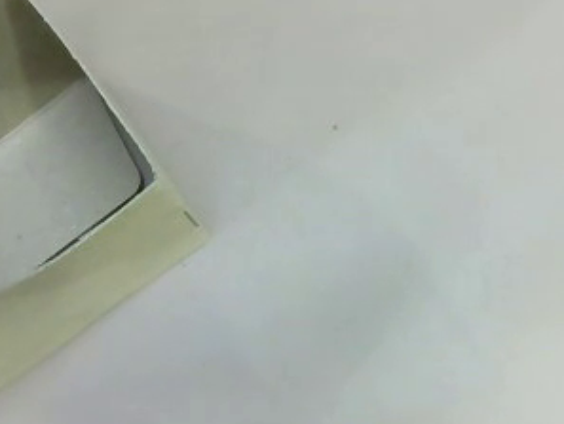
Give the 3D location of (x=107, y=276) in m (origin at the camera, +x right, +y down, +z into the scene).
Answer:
(-0.052, 0.019, 0.201)

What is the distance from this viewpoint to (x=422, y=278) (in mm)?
239

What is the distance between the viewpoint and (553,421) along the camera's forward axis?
0.226 metres

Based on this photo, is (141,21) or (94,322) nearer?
(94,322)

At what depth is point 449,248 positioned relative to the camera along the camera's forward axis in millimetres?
241

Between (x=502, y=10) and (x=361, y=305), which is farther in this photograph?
(x=502, y=10)

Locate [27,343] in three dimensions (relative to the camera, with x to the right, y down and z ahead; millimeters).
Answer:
(-81, 41, 206)

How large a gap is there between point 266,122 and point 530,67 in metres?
0.105

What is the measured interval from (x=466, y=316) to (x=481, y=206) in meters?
0.040

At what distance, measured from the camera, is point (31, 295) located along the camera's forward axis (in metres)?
0.173

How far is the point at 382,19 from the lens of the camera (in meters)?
0.261

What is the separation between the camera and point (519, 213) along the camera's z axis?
24.2 cm

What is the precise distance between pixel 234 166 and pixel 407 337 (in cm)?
8.7

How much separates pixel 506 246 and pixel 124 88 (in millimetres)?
154

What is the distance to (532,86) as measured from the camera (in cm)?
25.3

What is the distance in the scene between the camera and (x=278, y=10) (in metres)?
0.264

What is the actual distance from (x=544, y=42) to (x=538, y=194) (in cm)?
6.3

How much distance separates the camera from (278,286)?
24.1 cm

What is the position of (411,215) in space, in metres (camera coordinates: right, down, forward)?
(0.046, 0.001, 0.244)

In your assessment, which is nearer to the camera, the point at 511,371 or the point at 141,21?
the point at 511,371

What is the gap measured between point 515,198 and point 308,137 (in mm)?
79
